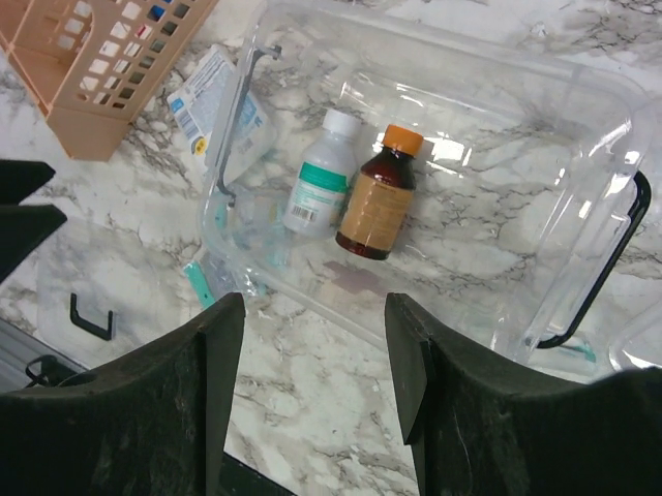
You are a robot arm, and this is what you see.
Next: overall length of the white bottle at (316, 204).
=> 97 mm
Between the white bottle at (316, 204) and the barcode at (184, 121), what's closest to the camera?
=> the white bottle
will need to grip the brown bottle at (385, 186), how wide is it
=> 42 mm
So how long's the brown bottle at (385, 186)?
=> 98 mm
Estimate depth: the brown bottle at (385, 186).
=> 294 mm
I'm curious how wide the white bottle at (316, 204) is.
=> 40 mm
